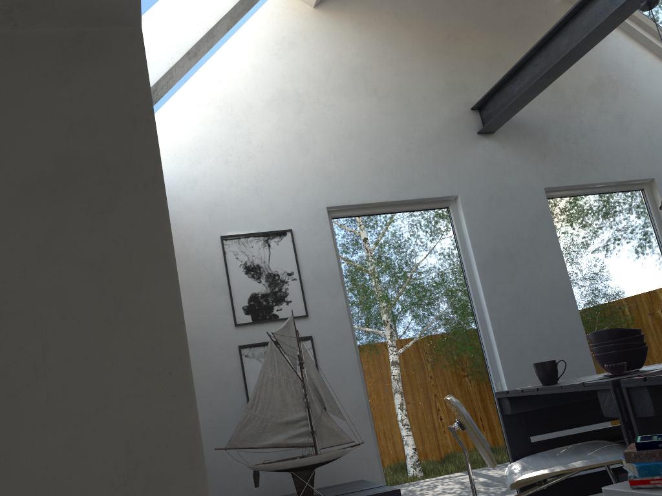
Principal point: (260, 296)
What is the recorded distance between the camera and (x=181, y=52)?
2.69 meters

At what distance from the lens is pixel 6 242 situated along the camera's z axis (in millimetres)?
1563

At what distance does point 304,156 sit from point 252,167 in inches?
14.6

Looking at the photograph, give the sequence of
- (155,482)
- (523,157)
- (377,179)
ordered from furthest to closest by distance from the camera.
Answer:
1. (523,157)
2. (377,179)
3. (155,482)

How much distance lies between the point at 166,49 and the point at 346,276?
1.82m

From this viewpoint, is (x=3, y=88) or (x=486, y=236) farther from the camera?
(x=486, y=236)

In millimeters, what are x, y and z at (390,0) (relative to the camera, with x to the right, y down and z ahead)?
(994, -2212, 4233)

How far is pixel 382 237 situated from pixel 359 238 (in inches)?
6.7

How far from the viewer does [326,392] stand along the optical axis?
9.88 feet

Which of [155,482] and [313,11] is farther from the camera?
[313,11]

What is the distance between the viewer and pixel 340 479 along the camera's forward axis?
3373mm

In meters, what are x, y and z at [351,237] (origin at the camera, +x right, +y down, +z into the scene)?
(0.62, -0.40, 3.84)

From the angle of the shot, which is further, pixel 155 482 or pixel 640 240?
pixel 640 240

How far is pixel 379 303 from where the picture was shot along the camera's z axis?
12.4 ft

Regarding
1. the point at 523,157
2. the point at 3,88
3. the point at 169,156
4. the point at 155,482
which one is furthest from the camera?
the point at 523,157

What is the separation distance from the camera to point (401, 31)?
13.7 ft

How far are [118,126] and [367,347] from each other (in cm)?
243

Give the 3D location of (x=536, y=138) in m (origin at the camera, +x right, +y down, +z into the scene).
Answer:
(2.06, -1.17, 4.20)

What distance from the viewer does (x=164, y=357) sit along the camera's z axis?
1572mm

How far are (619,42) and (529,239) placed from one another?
2.02 meters

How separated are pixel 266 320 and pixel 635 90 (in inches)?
141

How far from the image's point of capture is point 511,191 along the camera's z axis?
160 inches

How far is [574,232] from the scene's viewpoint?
416 centimetres
